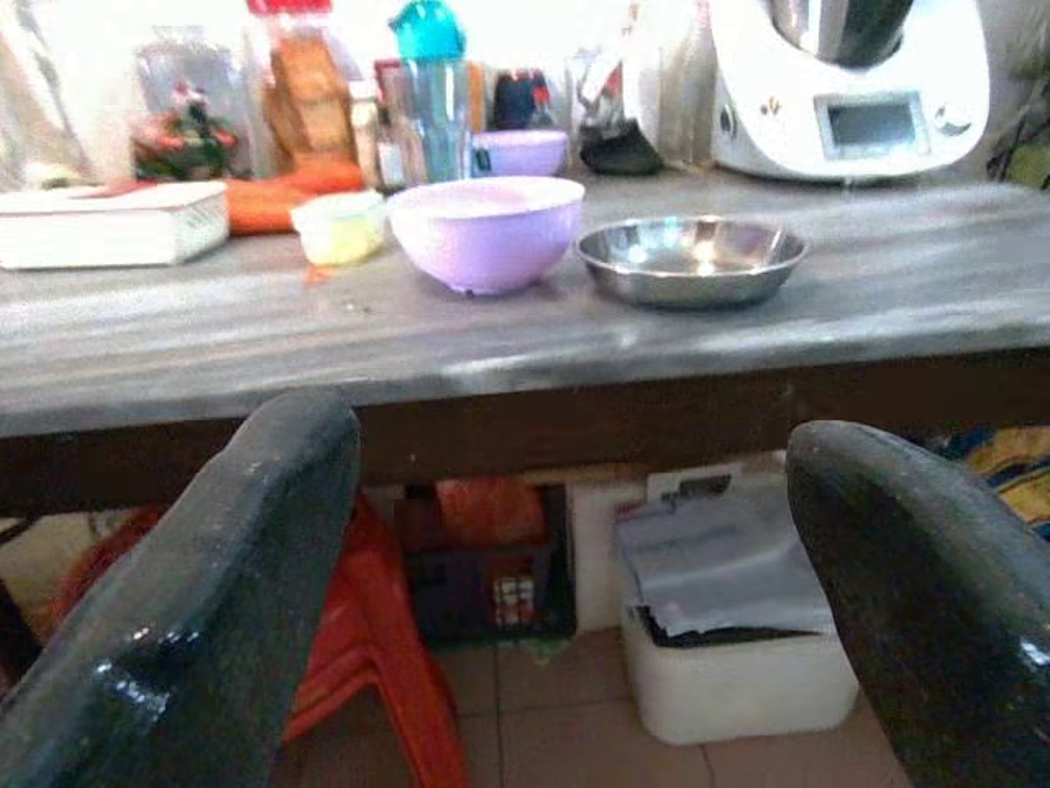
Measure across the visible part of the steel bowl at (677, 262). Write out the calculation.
Physical span ≈ 13.0 cm
Edge pixels: (586, 262), (796, 262)
Span in the image = 796 − 586 = 210 px
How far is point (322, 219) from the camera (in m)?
0.55
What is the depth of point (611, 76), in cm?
90.6
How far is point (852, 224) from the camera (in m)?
0.61
